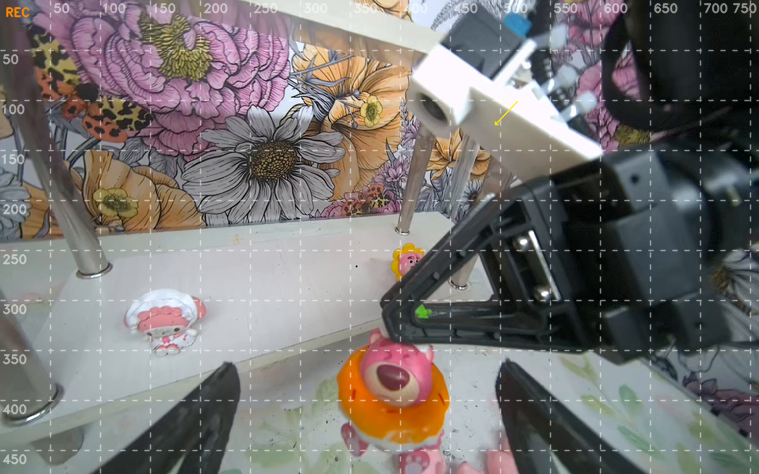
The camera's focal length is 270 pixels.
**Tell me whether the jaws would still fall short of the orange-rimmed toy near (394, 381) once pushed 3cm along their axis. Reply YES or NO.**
NO

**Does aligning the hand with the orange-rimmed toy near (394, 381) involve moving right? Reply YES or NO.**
YES

